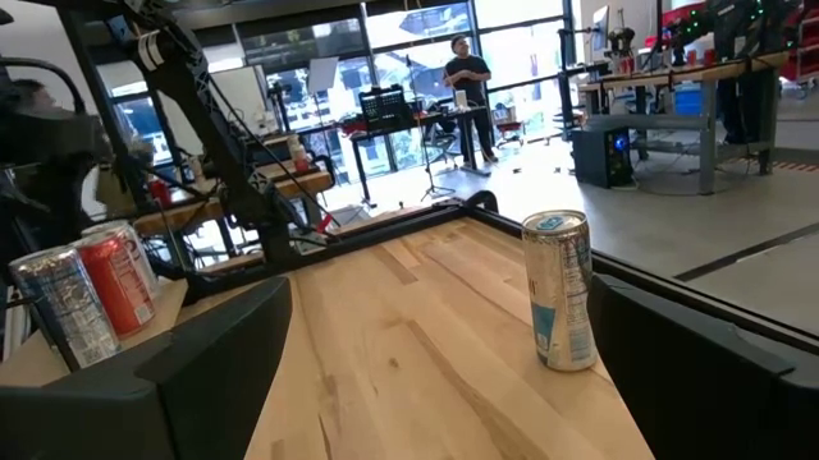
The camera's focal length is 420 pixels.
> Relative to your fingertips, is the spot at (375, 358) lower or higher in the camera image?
In the camera image, the spot at (375, 358) appears lower than the fingertips.
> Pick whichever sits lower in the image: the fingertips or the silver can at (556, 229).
The fingertips are lower in the image.
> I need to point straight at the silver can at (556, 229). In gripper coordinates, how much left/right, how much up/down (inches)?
Move the gripper 4.1 inches to the right and 2.2 inches down.
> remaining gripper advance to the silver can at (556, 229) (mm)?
I'd say 210 millimeters.
